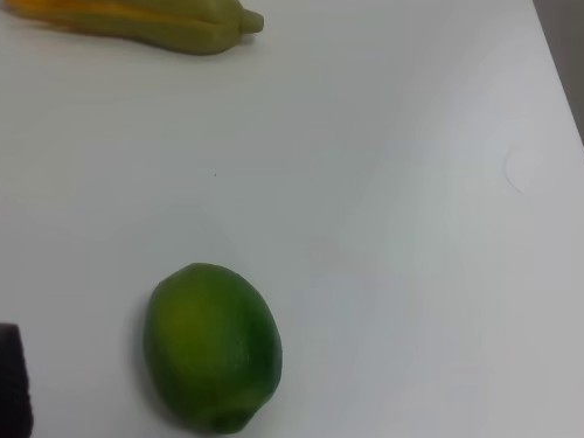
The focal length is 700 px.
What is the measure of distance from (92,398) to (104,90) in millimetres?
218

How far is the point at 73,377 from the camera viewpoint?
1.180 feet

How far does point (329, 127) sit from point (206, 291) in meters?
0.165

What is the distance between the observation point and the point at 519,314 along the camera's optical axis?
0.375 metres

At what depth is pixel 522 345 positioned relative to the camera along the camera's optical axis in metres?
0.364

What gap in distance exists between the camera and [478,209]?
41.7cm

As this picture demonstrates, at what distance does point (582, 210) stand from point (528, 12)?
18.3 centimetres

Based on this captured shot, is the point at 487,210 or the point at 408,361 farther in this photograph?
the point at 487,210

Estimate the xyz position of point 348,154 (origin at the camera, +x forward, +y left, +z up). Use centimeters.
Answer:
(44.4, -3.6, 4.1)

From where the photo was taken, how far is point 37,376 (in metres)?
0.360

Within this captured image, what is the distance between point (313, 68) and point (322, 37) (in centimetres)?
3.3

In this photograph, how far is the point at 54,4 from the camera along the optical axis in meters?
0.482

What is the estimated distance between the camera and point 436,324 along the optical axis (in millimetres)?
373

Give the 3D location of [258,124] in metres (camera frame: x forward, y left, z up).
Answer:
(0.461, 0.022, 0.062)

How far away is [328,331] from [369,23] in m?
0.253

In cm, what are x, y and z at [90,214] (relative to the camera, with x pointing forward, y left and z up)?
(41.8, 11.8, 0.3)

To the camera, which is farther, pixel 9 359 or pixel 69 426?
pixel 69 426

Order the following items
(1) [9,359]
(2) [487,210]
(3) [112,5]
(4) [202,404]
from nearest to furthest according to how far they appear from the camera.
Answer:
1. (1) [9,359]
2. (4) [202,404]
3. (2) [487,210]
4. (3) [112,5]

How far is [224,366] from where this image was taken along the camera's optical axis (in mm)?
317

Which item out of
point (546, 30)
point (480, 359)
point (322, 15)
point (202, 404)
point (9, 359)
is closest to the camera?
point (9, 359)

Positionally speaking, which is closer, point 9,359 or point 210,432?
point 9,359

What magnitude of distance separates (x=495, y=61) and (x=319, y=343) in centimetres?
25.1

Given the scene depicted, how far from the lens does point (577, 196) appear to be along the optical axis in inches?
16.53
